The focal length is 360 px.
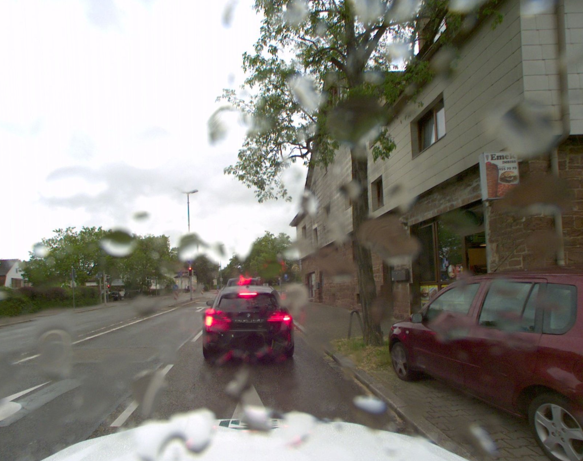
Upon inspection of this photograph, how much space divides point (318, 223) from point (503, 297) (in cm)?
1838

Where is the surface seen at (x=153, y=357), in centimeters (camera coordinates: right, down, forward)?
(-294, 264, 694)

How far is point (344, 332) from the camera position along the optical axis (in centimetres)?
973

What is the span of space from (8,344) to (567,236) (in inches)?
533

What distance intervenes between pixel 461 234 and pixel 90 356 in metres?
9.12

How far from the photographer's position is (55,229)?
51.3m

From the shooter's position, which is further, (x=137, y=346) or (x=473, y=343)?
(x=137, y=346)

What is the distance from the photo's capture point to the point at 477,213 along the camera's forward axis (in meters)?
9.02

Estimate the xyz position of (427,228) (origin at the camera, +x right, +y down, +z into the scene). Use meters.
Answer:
(3.93, 0.01, 11.31)

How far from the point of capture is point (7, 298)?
63.7 feet

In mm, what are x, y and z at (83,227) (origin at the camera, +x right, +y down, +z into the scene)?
(-34257, -632, 54746)

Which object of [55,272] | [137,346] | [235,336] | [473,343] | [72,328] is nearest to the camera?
[473,343]

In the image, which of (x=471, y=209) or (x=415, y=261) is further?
(x=415, y=261)

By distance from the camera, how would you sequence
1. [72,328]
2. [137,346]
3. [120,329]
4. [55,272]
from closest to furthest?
1. [137,346]
2. [120,329]
3. [72,328]
4. [55,272]

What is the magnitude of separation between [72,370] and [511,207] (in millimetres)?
9005

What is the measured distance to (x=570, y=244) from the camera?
291 inches

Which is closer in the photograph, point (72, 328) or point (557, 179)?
point (557, 179)

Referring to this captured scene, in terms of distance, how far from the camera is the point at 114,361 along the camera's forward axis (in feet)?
21.4

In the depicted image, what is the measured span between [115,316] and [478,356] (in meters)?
18.8

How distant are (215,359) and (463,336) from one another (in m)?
4.18

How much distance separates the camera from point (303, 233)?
27.2 meters

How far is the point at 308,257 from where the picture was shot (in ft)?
85.9

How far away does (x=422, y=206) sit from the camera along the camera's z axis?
11.1 m
